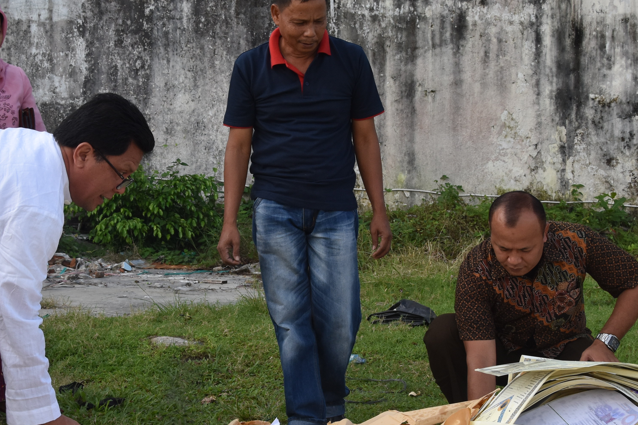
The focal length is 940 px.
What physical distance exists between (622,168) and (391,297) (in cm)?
438

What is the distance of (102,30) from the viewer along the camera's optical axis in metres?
9.50

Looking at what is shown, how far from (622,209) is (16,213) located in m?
8.43

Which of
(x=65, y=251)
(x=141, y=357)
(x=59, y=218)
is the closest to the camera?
(x=59, y=218)

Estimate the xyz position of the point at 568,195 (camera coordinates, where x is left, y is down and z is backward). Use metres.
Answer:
(-2.61, -0.17, -10.02)

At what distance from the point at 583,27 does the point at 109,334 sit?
262 inches

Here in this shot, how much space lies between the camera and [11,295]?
2231 millimetres

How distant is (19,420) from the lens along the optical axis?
7.42 ft

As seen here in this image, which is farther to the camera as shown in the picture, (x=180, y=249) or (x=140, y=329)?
(x=180, y=249)

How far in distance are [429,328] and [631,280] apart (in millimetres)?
749

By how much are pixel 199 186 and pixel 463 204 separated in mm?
2728

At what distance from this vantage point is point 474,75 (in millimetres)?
9923

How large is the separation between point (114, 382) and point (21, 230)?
2478 millimetres

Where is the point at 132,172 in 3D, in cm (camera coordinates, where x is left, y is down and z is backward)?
(48, -10, -241)

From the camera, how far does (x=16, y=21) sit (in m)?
9.37

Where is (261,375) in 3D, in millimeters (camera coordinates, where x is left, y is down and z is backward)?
(295, 836, -4758)

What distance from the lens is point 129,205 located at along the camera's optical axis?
8925 mm

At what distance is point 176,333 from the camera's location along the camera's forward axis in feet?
18.2

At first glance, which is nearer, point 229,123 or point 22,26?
point 229,123

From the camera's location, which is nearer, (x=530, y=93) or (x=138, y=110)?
(x=138, y=110)

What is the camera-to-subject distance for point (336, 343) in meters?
3.82

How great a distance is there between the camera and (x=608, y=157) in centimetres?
1005

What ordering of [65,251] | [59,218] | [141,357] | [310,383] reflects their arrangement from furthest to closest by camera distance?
[65,251], [141,357], [310,383], [59,218]
